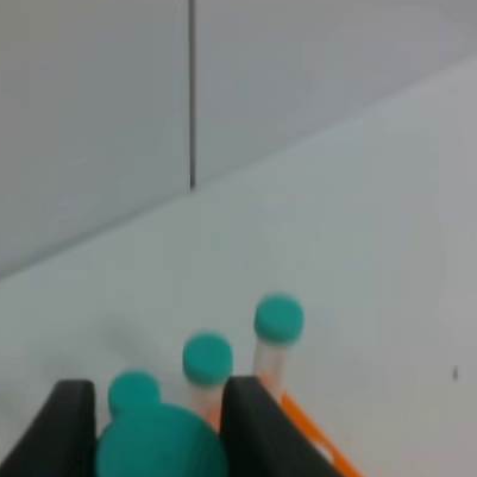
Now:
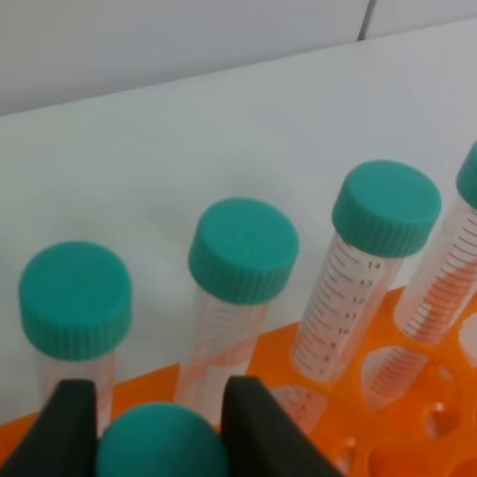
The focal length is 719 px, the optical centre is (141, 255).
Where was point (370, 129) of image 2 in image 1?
[204, 267]
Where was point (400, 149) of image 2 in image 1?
[226, 280]
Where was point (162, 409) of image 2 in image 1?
moved
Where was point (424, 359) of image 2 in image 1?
hidden
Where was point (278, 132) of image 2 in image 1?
[137, 284]
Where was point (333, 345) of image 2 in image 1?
hidden
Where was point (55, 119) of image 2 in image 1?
out of view
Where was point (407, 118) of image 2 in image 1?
[231, 253]
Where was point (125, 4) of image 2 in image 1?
[7, 218]
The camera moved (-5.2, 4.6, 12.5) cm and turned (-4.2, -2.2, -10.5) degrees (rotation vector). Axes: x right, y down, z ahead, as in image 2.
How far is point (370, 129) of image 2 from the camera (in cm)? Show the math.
In image 1: (204, 267)
Lens distortion: small
Corrected for the turn = (204, 267) rotated by (4.2, 2.2, 10.5) degrees = (233, 228)
Parallax in x = 233 - 370 = -137 px
Pixels from centre = 233 - 141 = 92 px
Depth = (focal length * move right - pixels from centre * move ahead) / parallax = (719 * (-5.2) - 92 * 12.5) / (-137) = (-3738.8 - 1150) / (-137) = -4888.8 / (-137) = 35.7 cm
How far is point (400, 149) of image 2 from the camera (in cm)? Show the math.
In image 1: (226, 280)
Lens distortion: small
Corrected for the turn = (226, 280) rotated by (4.2, 2.2, 10.5) degrees = (253, 245)
Parallax in x = 253 - 400 = -147 px
Pixels from centre = 253 - 141 = 112 px
Depth = (focal length * move right - pixels from centre * move ahead) / parallax = (719 * (-5.2) - 112 * 12.5) / (-147) = (-3738.8 - 1400) / (-147) = -5138.8 / (-147) = 35.0 cm
